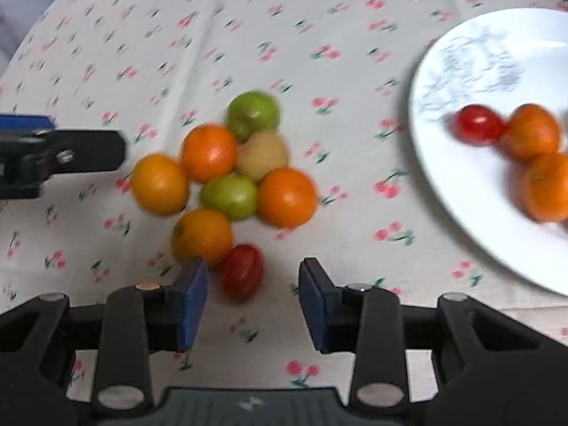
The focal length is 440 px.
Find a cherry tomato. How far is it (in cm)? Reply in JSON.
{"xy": [477, 125], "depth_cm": 20.0}
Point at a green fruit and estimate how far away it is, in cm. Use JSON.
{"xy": [254, 112], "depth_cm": 24.0}
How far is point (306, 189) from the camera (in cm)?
20.8
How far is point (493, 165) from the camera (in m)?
0.205
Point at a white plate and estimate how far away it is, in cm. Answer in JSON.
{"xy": [507, 58], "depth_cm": 24.1}
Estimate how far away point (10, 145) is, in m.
0.136
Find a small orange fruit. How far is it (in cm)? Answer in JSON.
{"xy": [552, 191], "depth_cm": 16.3}
